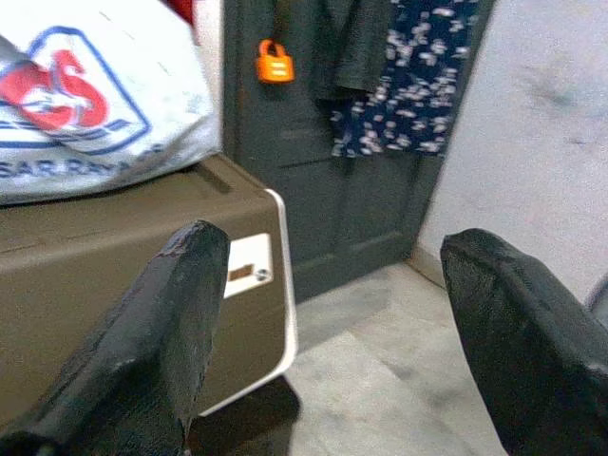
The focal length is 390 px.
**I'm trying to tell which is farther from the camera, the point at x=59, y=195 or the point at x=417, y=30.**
The point at x=417, y=30

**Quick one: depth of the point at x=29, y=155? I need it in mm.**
329 mm

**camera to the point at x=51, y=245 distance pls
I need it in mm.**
282 mm

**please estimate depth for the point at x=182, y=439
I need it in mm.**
73 mm

